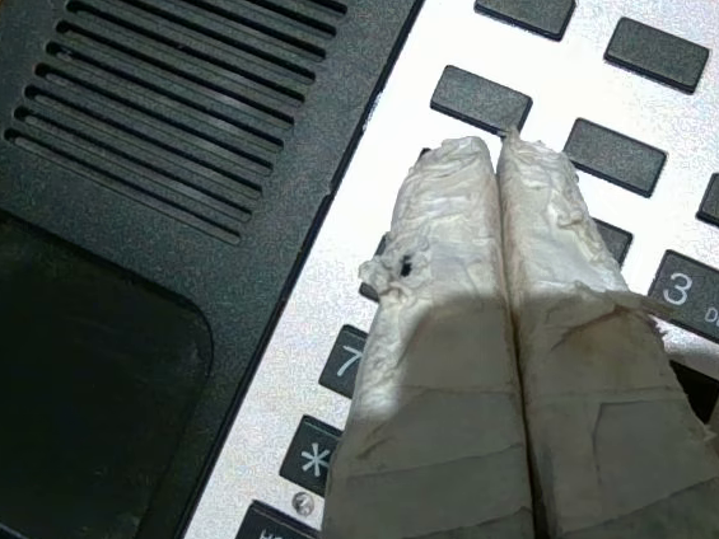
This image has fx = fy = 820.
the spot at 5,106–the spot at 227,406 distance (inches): 2.5
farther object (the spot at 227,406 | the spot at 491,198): spot at 227,406
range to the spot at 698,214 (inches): 4.6
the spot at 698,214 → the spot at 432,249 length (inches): 1.9
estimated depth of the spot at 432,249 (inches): 3.7
